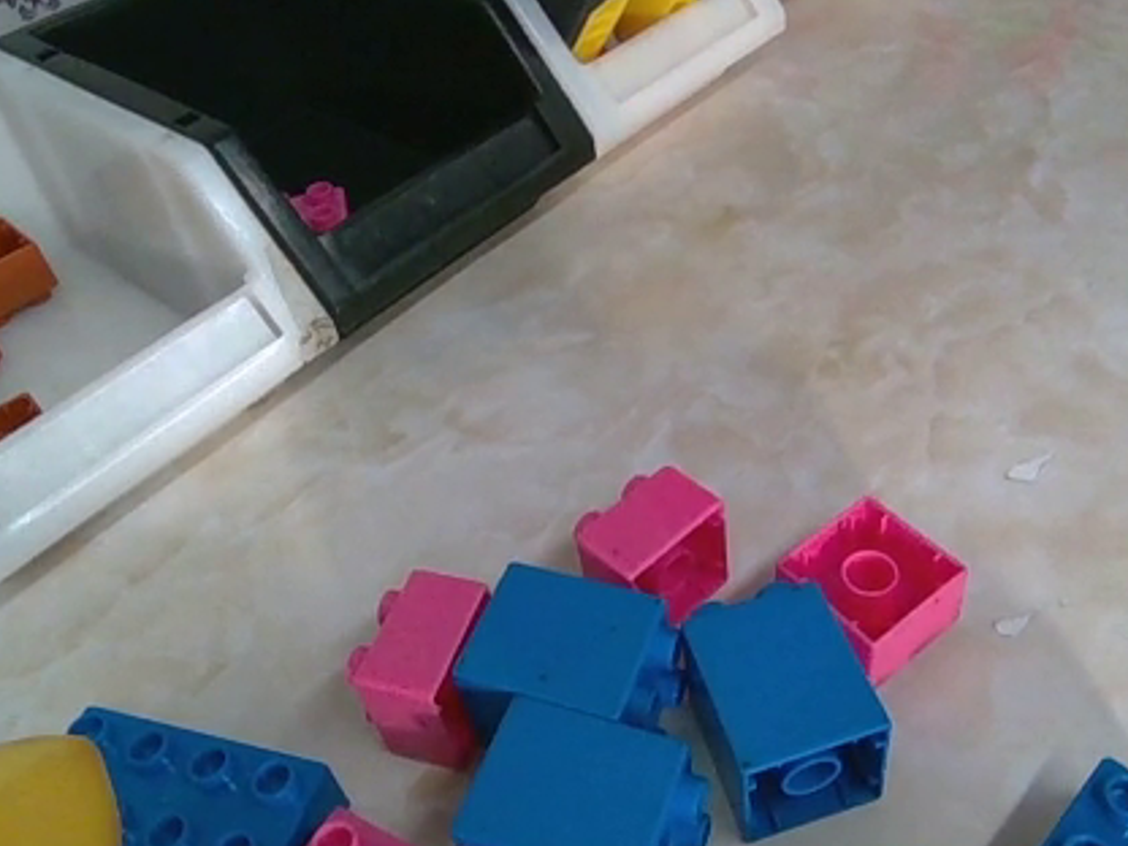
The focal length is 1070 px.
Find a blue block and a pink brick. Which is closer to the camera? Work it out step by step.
Blue block: at (790, 709), depth ≈ 21.4 cm
Pink brick: at (893, 587), depth ≈ 24.3 cm
Comparison: 21.4 < 24.3
Closer: blue block
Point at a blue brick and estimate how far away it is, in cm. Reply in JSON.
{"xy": [223, 812], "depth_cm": 22.2}
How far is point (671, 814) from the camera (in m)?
0.203
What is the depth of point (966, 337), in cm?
33.5
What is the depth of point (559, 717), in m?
0.217
